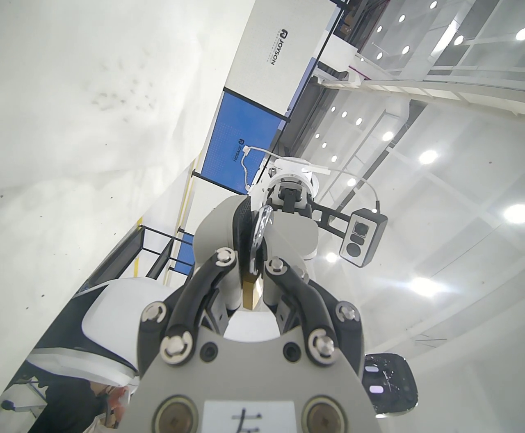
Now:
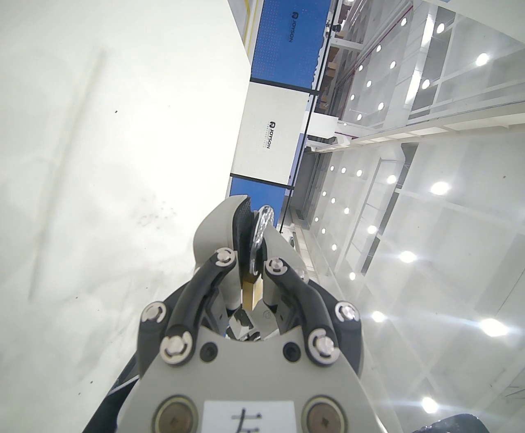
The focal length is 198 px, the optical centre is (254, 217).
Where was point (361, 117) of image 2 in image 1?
[381, 56]
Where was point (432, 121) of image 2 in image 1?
[450, 84]
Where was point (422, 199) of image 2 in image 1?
[408, 164]
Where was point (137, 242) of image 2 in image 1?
[93, 133]
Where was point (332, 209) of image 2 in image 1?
[320, 154]
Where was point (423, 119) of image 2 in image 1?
[441, 78]
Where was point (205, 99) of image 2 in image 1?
out of view
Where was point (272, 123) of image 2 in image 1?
[284, 31]
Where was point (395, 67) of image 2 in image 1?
[434, 8]
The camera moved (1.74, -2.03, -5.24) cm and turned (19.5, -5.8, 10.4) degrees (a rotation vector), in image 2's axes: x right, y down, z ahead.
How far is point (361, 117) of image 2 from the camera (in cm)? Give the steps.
In image 1: (381, 56)
Lens distortion: too large to triangulate
Estimated depth ≈ 1074.2 cm
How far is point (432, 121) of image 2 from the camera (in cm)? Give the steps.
In image 1: (450, 84)
Lens distortion: too large to triangulate
Estimated depth ≈ 644.7 cm
